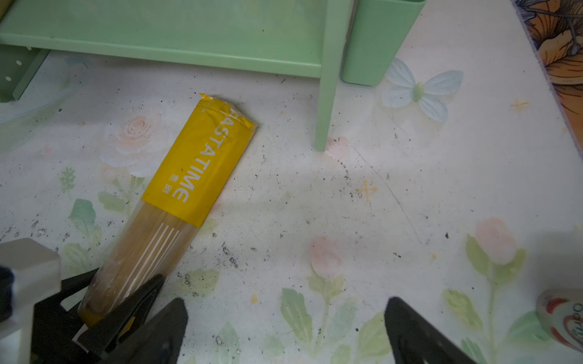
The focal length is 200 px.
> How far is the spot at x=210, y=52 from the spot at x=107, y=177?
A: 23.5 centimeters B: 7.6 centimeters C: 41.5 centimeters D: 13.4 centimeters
A
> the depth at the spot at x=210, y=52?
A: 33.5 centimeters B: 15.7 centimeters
B
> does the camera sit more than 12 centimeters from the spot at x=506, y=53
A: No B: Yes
B
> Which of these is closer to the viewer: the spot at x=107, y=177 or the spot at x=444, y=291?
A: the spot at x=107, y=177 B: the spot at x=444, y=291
B
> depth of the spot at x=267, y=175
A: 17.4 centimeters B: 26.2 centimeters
B
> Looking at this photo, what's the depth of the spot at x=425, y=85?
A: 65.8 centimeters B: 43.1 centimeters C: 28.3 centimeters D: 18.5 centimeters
C
